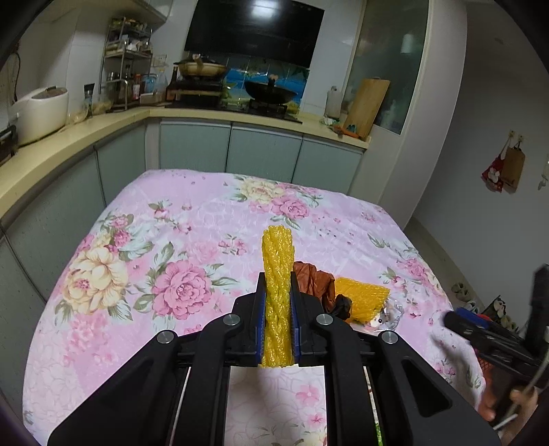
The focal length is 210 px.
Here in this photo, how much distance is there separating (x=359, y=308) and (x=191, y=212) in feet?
0.961

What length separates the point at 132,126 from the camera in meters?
0.682

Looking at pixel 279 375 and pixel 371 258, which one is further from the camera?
pixel 371 258

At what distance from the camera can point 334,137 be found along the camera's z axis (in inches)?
39.92

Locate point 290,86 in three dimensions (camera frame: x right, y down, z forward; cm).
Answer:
(11.9, -102.2, 127.6)

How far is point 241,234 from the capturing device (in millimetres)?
332

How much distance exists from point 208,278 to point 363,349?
0.218m

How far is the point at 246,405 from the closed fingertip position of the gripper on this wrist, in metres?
0.126

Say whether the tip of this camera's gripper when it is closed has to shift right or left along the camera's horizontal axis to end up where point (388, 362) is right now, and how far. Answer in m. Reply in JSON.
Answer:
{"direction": "right", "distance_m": 0.036}

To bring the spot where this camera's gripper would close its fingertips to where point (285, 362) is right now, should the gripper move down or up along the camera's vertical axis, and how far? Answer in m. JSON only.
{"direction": "down", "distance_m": 0.021}

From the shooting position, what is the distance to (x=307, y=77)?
124.0 centimetres

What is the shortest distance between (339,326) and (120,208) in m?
0.384

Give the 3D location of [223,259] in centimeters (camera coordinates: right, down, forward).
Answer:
(-6.9, 4.3, 28.1)

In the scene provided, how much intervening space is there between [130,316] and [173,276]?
0.246 feet

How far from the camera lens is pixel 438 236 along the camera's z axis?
180.6 centimetres

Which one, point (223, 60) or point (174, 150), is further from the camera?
point (223, 60)

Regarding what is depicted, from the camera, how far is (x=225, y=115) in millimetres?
882

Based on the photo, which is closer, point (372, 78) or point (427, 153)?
point (427, 153)

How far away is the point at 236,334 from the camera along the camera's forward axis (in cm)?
6.9

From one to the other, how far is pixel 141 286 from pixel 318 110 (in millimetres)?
1613

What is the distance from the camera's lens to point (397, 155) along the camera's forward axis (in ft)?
2.742

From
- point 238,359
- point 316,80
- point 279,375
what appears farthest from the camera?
point 316,80

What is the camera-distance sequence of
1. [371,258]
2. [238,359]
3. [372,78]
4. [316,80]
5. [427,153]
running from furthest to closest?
1. [316,80]
2. [372,78]
3. [427,153]
4. [371,258]
5. [238,359]

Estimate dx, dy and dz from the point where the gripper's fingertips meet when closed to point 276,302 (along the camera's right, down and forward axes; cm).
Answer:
(0.1, -0.2, -4.0)

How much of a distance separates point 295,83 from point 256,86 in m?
0.491

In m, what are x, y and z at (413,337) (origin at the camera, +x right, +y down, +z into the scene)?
(0.199, 0.156, 0.223)

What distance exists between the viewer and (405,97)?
0.737m
